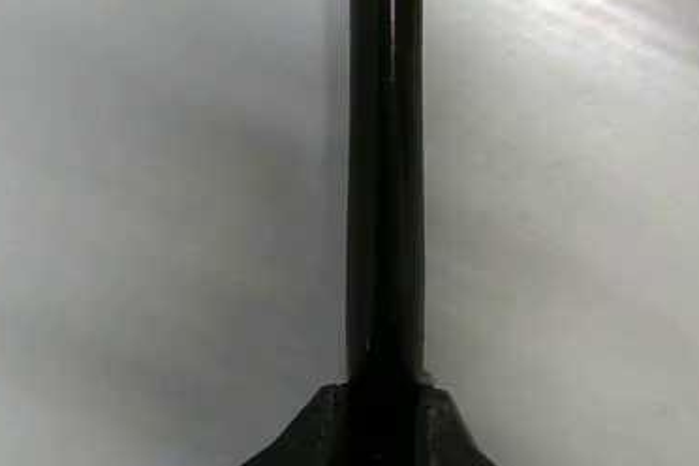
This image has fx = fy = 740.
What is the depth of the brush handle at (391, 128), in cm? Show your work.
True size ≈ 1.2 cm
Edge pixels: (350, 128), (419, 128)
Apparent size = 419 - 350 = 69 px
Distance from the camera = focal length × true size / apparent size = 740 × 1.2 / 69 = 12.9 cm
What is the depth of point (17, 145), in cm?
13.3
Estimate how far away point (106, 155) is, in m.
0.135
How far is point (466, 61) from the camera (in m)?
0.130
